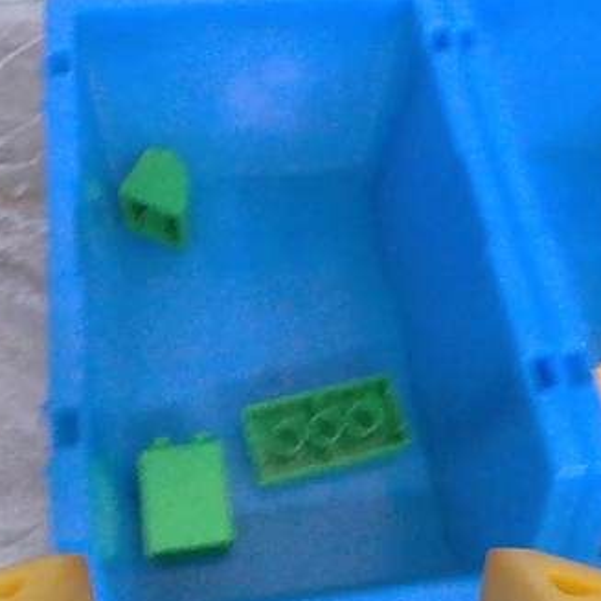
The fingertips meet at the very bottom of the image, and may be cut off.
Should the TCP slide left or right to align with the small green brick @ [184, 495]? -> left
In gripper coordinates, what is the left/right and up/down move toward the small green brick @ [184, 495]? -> left 1.4 inches and down 4.1 inches
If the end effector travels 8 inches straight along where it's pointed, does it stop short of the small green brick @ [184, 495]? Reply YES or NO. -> NO
